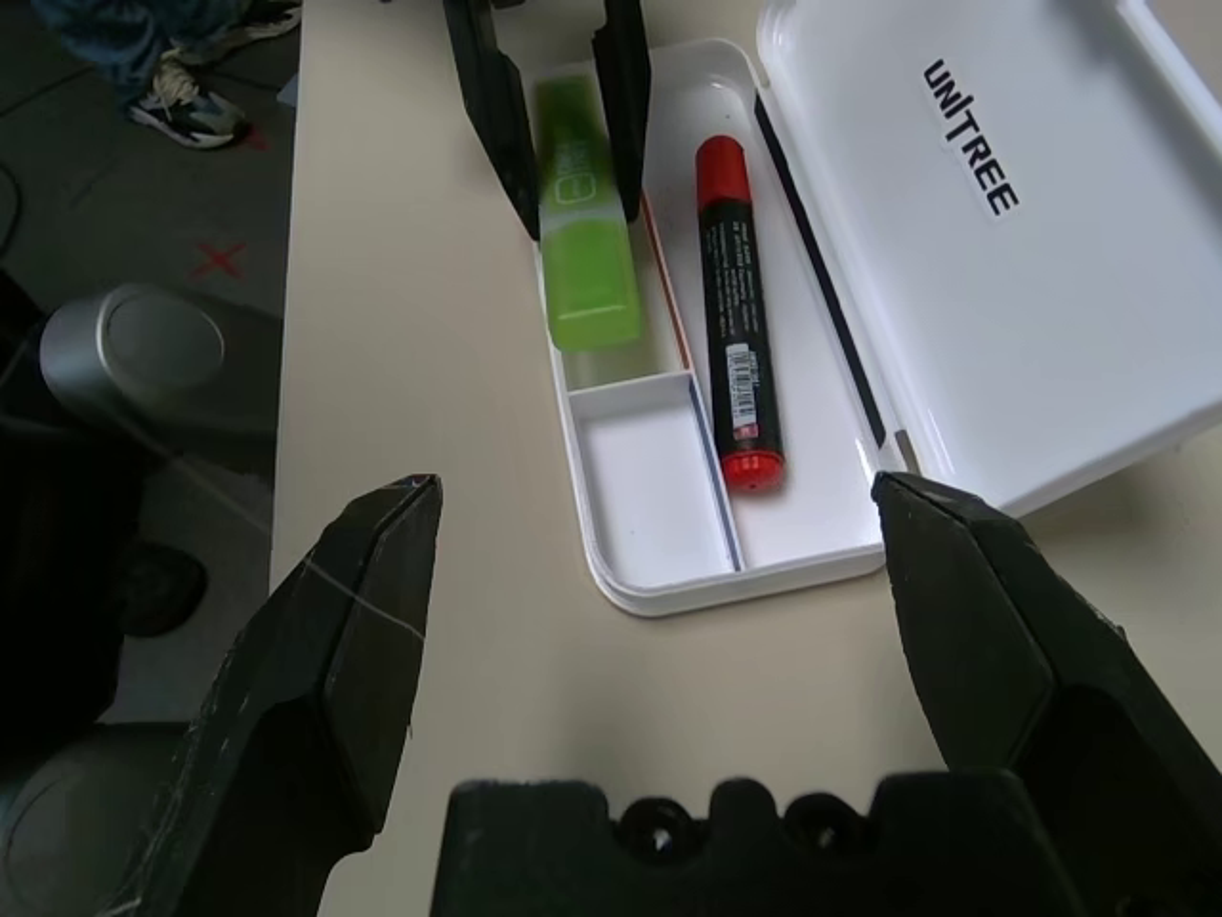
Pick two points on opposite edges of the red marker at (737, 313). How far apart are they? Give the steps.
Actual span ≈ 1.7 cm
Edges: (707, 317), (764, 310)
Span in the image = sqrt((764 - 707)^2 + (317 - 310)^2) = 57 px
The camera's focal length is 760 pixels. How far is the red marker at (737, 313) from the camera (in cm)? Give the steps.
Distance from the camera = focal length * actual span / span in the image = 760 * 1.7 / 57 = 22.7 cm
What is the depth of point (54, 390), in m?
0.38
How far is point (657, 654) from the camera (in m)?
0.19
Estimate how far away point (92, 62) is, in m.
1.29
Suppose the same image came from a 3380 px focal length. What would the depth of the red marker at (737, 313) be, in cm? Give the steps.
Distance from the camera = focal length * actual span / span in the image = 3380 * 1.7 / 57 = 100.8 cm
